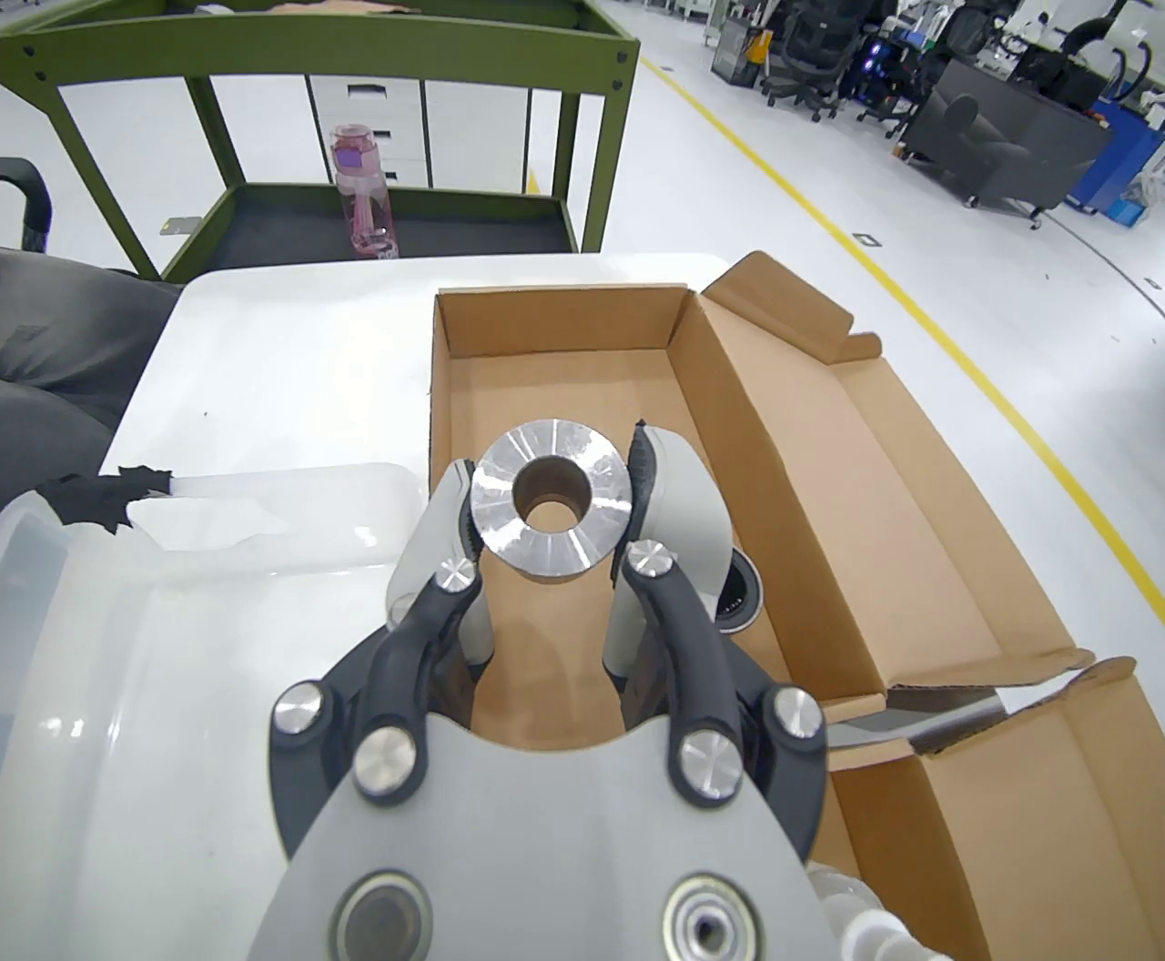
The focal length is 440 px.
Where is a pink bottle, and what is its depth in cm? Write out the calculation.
Pixel: (365, 197)
Edges: (342, 197), (386, 187)
Size in the image = √((386 - 342)² + (197 - 187)²) = 45 px
Actual size ≈ 7.0 cm
Distance = focal length × actual size / size in the image = 440 × 7.0 / 45 = 68.4 cm
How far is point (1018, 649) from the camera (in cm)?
31.0
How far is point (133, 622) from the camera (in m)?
0.25
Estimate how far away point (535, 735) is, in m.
0.24
